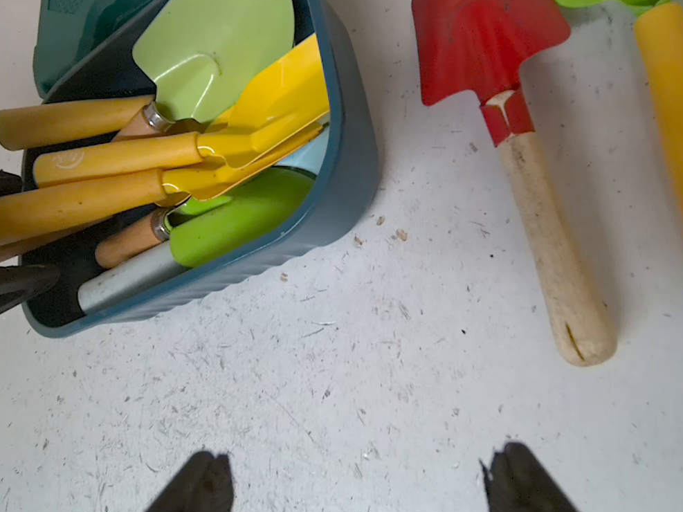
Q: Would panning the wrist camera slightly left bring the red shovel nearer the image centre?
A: no
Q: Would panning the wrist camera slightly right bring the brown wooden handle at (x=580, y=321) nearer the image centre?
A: yes
